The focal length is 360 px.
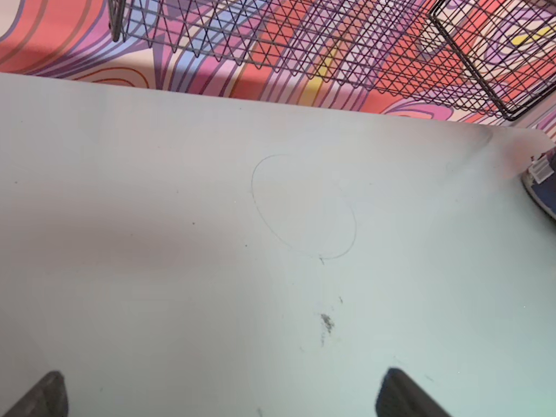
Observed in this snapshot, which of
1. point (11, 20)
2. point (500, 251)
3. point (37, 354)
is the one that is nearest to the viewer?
point (37, 354)

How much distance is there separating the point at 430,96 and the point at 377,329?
0.537 meters

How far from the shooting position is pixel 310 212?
18.9cm

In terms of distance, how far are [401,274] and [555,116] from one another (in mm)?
700

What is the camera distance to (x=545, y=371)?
205mm

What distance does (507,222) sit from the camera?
0.275 metres

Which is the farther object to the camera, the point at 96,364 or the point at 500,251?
the point at 500,251

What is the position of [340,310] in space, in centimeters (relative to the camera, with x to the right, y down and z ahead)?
(2.5, 4.0, 16.4)

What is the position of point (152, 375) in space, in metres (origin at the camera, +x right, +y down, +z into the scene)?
(-0.040, 0.049, 0.112)

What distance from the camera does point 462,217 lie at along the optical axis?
25.3 centimetres

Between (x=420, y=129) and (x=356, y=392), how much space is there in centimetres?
21.1

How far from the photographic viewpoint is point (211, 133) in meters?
0.186

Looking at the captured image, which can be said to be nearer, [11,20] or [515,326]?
[515,326]

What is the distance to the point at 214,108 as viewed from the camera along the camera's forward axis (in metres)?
0.198

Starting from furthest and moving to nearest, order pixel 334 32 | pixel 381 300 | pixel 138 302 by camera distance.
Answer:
1. pixel 334 32
2. pixel 381 300
3. pixel 138 302

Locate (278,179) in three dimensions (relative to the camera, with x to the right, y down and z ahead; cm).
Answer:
(-0.1, -1.4, 19.1)

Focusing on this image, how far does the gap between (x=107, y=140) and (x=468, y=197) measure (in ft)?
0.774

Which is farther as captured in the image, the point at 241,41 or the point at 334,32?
the point at 334,32

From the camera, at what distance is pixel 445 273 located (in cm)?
21.2

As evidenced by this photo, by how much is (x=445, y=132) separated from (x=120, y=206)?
27.0cm

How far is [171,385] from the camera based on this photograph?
11.4 centimetres

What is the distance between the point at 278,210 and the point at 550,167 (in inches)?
9.74

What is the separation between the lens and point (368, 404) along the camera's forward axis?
14.6 centimetres
